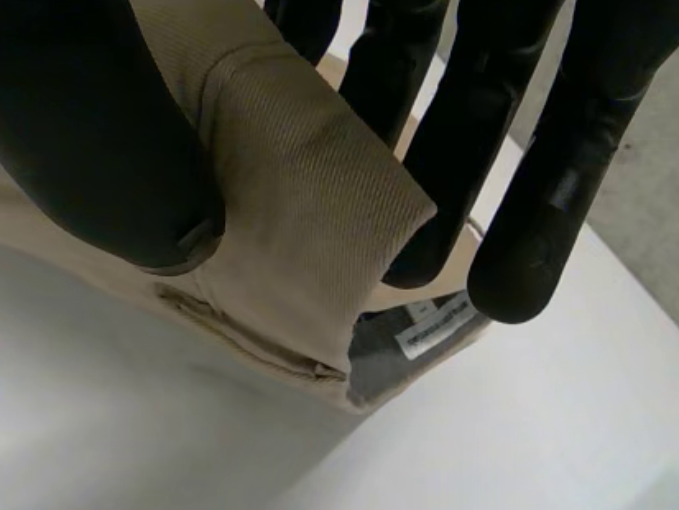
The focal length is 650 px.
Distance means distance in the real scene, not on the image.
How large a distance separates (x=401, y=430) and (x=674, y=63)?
0.470 meters

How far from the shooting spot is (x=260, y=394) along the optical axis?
0.970 feet

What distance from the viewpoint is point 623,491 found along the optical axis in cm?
41.0

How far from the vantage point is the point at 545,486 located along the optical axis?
0.368 metres

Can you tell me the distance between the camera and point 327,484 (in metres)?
0.284

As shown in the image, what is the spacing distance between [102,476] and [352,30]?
51.5 cm

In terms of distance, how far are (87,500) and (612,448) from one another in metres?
0.349

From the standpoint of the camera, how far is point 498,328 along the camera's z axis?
0.447m

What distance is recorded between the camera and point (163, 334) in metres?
0.286

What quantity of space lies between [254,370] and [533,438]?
0.623ft

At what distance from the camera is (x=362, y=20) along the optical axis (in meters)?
0.672

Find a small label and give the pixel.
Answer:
(426, 334)

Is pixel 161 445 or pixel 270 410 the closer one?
pixel 161 445

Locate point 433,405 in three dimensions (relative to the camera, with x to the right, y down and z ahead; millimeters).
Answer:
(52, 84, 358)

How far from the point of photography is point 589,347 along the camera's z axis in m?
0.507

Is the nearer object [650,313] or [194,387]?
[194,387]

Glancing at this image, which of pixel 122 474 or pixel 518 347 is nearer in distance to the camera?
pixel 122 474

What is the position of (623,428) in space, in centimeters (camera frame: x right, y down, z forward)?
(20.2, 12.3, 45.8)
